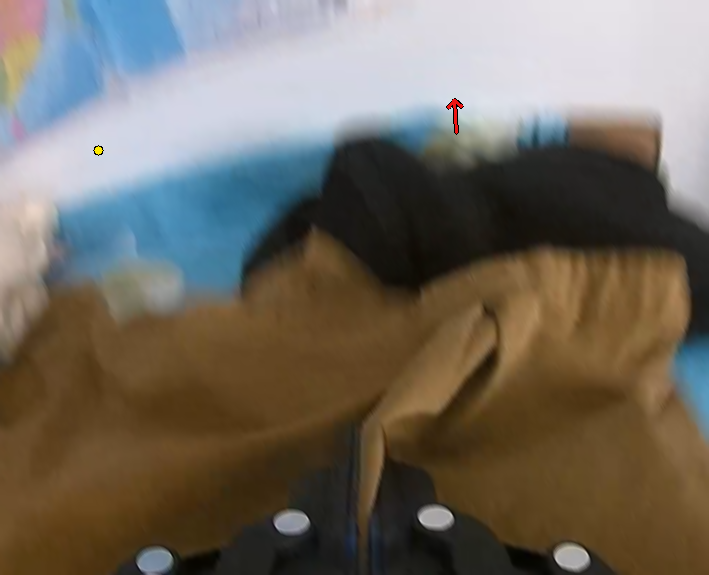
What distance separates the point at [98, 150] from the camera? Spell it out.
Forty-five centimetres
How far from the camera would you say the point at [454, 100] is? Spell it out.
Thirty-seven centimetres
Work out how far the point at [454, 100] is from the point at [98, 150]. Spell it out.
Forty centimetres
